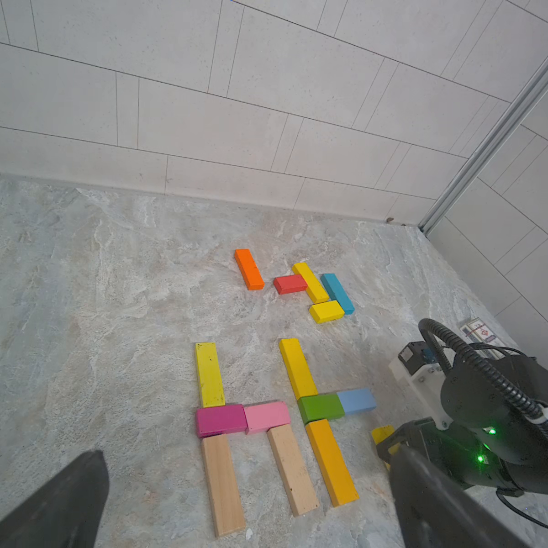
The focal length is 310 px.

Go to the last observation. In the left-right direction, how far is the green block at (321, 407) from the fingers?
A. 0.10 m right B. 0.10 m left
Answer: A
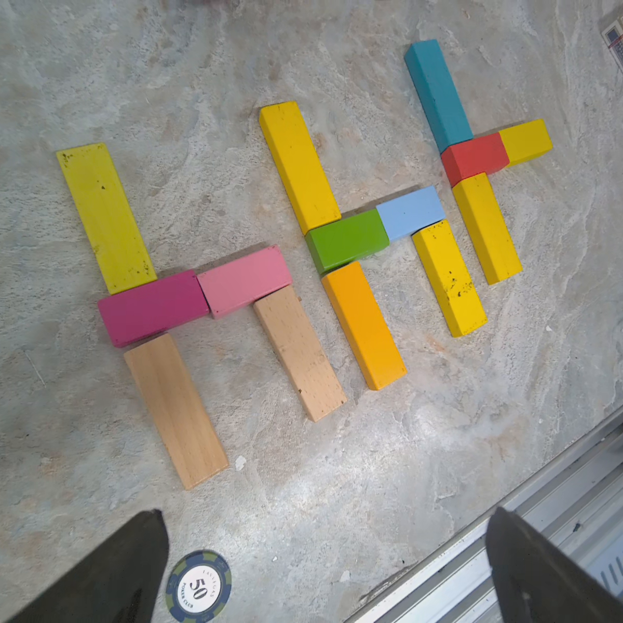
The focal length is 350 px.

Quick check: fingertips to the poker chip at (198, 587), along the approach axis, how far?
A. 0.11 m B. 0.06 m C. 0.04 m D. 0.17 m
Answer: B
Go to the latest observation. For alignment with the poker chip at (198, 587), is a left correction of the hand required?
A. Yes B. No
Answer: A
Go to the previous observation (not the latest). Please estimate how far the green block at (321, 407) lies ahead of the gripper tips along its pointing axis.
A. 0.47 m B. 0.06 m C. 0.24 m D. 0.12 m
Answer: C
